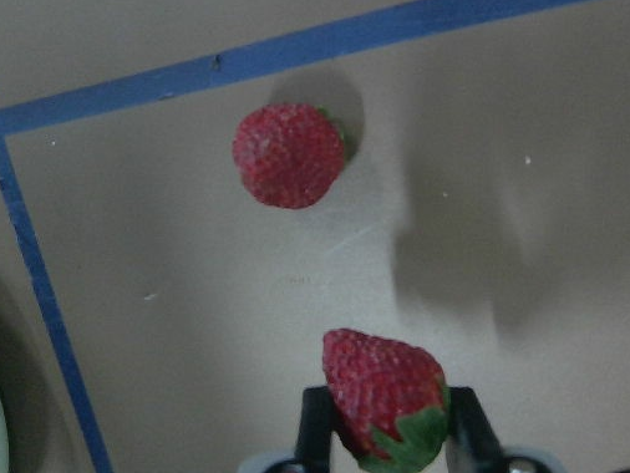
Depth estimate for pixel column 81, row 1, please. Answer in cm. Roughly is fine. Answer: Estimated at 19 centimetres.
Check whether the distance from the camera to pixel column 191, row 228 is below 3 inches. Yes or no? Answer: no
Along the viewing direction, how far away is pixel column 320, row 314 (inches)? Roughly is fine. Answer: Somewhere near 8 inches.
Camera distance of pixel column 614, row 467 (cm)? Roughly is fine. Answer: I'd say 17 centimetres.
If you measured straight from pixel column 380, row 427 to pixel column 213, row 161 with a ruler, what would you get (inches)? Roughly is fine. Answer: Around 4 inches, point to point.
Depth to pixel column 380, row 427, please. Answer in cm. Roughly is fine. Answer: I'd say 14 centimetres.
